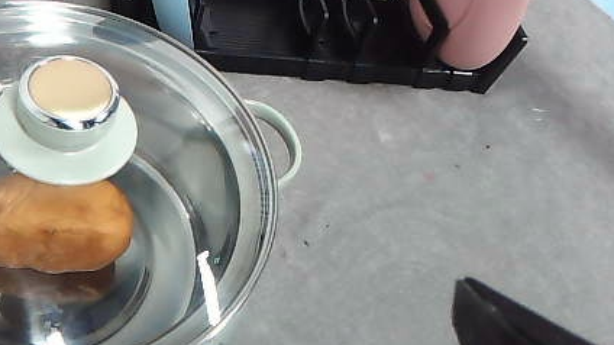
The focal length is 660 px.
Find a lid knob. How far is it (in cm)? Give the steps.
Pixel: (62, 126)
Opposite edges: (28, 66), (93, 181)
Span in pixels = √((93 - 28)² + (181 - 66)²) = 132 px
Physical span ≈ 6.2 cm
Depth = focal length · physical span / span in pixels = 660 · 6.2 / 132 = 31.0 cm
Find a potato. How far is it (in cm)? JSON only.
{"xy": [47, 228], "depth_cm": 37.0}
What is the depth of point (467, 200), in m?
0.605
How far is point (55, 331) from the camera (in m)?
0.402
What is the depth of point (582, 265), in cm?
59.2
